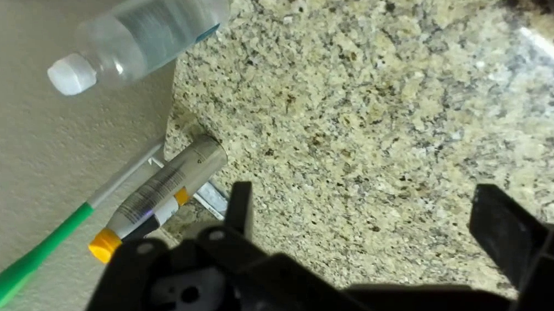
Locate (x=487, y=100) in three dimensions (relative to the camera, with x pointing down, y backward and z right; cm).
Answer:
(-3.9, -28.6, 15.1)

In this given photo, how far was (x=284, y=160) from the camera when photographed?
47.6 cm

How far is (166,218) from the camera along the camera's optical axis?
0.493m

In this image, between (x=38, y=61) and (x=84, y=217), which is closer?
(x=84, y=217)

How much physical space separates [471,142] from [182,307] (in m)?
0.273

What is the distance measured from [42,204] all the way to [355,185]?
50.7cm

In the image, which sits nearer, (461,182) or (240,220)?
(240,220)

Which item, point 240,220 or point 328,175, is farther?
point 328,175

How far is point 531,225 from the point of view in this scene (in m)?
0.124

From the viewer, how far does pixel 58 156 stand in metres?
0.686

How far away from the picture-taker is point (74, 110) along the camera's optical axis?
725mm

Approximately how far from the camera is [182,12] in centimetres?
33.7

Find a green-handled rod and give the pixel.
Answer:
[41, 250]

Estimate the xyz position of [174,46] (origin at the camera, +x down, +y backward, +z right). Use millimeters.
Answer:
(-92, -342, -86)

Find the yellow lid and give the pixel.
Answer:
(105,244)

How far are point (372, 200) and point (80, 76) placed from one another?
29.7 centimetres

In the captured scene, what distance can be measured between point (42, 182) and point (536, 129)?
2.231 feet

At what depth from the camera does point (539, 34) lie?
0.241 metres

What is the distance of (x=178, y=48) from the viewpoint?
1.136 feet
